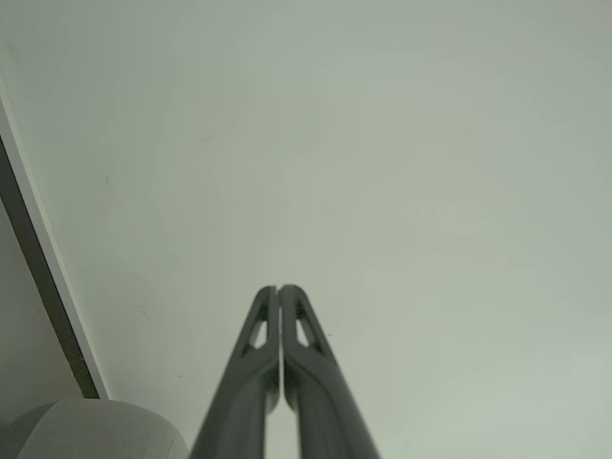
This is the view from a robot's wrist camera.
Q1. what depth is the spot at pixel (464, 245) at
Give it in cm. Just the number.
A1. 71.8

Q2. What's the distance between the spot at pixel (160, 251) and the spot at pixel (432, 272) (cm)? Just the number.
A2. 51.4

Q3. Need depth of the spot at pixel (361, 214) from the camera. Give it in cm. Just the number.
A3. 68.0

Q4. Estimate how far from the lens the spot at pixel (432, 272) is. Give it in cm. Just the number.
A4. 74.3

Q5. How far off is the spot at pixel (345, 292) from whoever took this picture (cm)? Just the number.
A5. 75.5

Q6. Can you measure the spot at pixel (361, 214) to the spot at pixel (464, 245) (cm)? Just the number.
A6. 20.1

